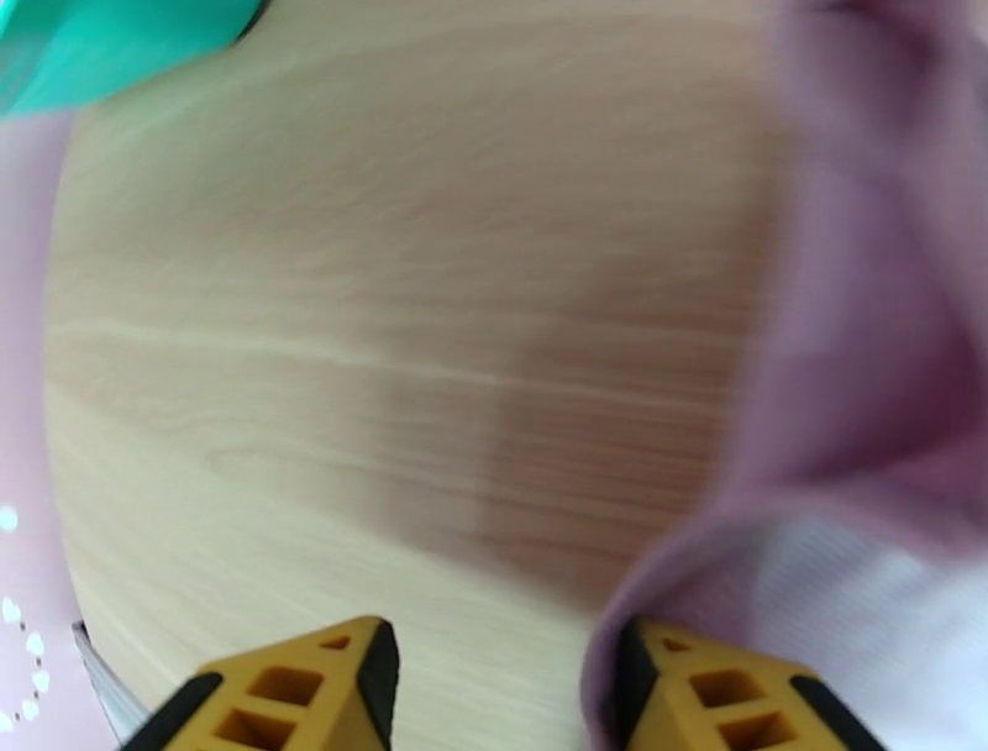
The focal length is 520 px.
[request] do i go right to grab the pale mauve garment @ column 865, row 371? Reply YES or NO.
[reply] YES.
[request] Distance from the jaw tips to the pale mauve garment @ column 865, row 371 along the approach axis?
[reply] 15 mm.
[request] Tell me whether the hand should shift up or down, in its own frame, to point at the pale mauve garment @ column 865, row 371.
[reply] Up.
